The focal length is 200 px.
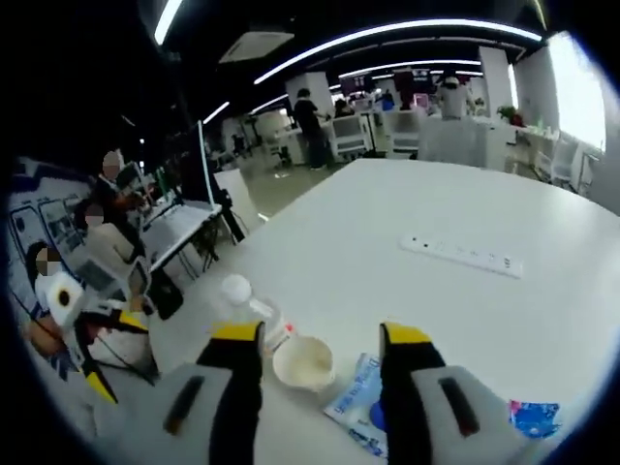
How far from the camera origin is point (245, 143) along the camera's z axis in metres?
4.953

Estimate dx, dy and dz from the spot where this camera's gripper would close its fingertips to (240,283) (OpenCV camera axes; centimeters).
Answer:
(-9.2, -0.6, 6.5)

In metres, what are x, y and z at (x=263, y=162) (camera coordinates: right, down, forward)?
(-1.380, -1.812, 4.676)

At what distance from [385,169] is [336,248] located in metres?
0.535

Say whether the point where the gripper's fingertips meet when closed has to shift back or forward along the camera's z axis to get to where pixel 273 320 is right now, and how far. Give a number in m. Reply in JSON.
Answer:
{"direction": "forward", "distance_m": 0.087}

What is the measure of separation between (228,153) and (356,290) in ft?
18.857

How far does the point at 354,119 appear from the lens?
240.0 cm

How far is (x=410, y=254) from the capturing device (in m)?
0.400

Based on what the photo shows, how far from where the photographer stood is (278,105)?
4684 mm

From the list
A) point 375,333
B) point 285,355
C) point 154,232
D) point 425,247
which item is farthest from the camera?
point 154,232

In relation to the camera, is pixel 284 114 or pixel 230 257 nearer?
pixel 230 257

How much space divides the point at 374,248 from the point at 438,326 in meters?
0.231

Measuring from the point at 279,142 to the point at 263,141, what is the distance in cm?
95.0

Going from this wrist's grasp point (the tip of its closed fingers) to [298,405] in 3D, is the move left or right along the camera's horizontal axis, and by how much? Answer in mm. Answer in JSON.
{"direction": "left", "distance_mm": 41}

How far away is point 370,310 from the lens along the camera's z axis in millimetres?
322

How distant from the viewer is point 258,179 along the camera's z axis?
4.218 m

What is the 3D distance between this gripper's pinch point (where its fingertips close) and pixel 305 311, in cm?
24.7

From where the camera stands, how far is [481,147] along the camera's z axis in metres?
0.777

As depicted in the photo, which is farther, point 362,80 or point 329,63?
point 329,63

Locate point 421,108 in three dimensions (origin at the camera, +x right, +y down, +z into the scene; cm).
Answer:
(130.0, -162.1, 197.0)

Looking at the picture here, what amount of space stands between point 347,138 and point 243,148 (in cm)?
360.6

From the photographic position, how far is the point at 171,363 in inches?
11.33

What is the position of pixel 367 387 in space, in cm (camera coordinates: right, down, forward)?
(6.3, 20.0, 20.6)

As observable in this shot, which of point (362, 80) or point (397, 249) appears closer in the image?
point (397, 249)

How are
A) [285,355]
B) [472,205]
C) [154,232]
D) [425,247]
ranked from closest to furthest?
[285,355], [425,247], [472,205], [154,232]

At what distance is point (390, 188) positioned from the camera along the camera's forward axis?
2.173 feet

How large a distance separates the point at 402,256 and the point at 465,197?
340 millimetres
